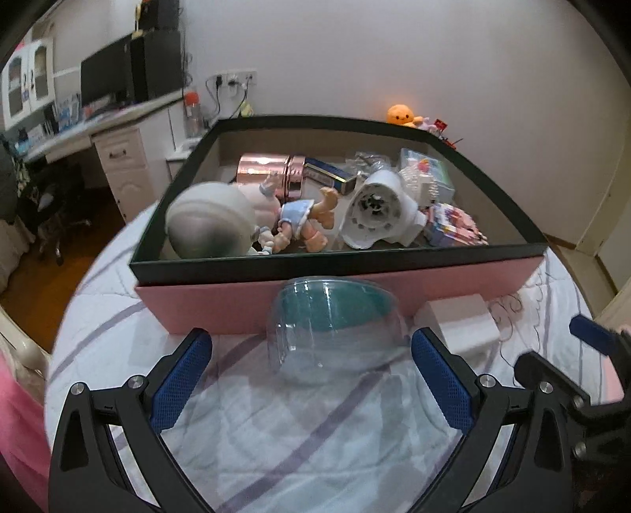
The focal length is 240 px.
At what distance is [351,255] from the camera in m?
0.10

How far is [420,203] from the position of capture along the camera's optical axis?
0.17 metres

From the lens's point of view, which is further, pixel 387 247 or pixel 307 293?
pixel 387 247

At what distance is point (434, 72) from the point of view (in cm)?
86.7

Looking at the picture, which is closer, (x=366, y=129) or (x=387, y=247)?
(x=387, y=247)

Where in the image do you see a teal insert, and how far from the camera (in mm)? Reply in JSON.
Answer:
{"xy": [336, 304], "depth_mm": 91}

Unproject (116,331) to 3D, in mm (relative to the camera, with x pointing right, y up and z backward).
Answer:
(-122, -45, -113)

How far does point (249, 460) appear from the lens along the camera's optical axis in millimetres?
81

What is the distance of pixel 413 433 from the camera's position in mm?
92

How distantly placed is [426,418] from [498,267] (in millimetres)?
100

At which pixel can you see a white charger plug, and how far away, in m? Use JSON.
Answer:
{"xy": [461, 322], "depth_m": 0.119}

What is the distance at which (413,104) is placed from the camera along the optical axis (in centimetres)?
103.1

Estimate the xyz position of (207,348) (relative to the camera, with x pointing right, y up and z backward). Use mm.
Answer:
(-47, -41, -101)

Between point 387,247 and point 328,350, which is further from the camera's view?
point 387,247

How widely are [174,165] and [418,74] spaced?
51.79 inches

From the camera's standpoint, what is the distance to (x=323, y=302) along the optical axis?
0.299ft

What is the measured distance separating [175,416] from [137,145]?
3.508ft

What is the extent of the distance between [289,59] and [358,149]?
42.47 inches

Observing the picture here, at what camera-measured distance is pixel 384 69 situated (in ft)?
2.99
